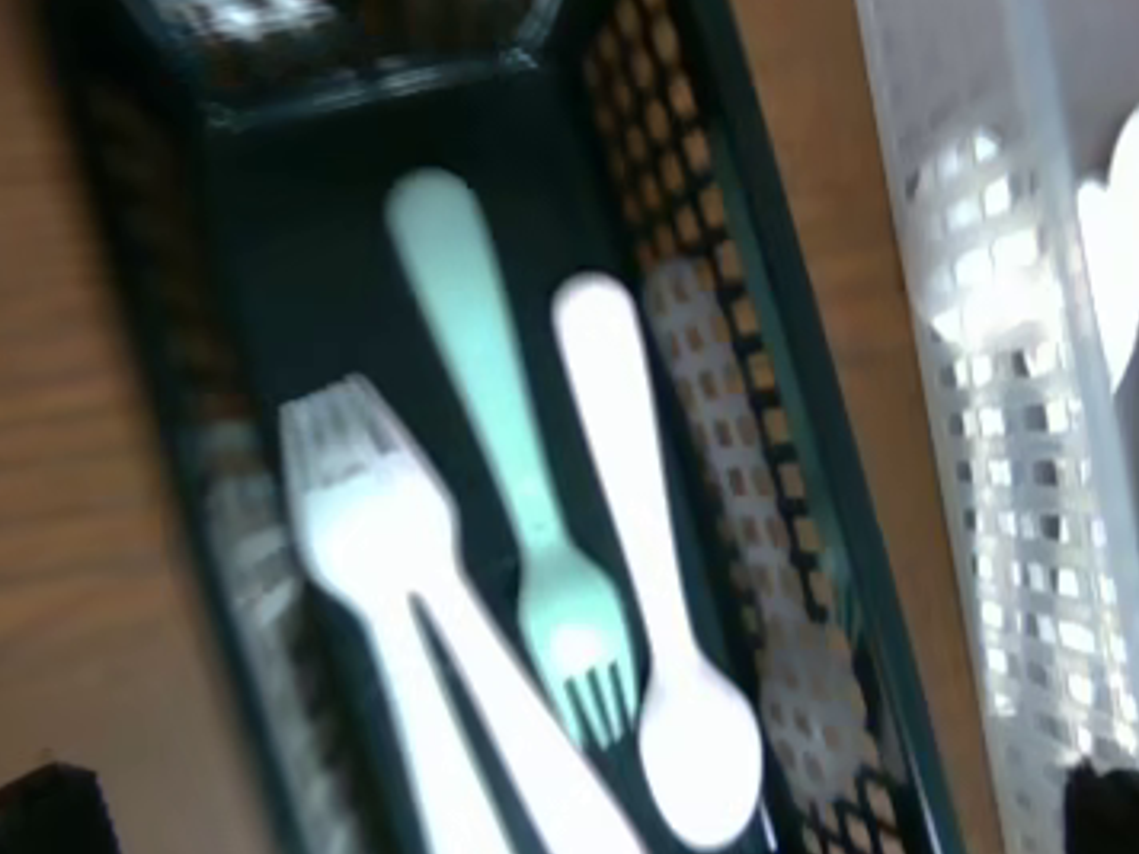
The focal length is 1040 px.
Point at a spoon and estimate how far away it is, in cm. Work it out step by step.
Position in the image: (702, 734)
Opposite edges: (606, 280), (720, 844)
Size in pixels = sqrt((720 - 606)**2 + (844 - 280)**2) = 575 px
Actual size ~ 15.6 cm
Distance = focal length * actual size / size in pixels = 1040 * 15.6 / 575 = 28.2 cm
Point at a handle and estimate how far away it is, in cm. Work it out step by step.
Position in the image: (436, 231)
Opposite edges: (416, 174), (558, 541)
Size in pixels = sqrt((558 - 416)**2 + (541 - 174)**2) = 394 px
Actual size ~ 10.3 cm
Distance = focal length * actual size / size in pixels = 1040 * 10.3 / 394 = 27.2 cm
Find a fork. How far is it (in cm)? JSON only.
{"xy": [353, 535], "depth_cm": 26.5}
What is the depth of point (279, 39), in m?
0.240
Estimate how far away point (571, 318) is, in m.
0.276
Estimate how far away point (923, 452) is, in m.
0.306
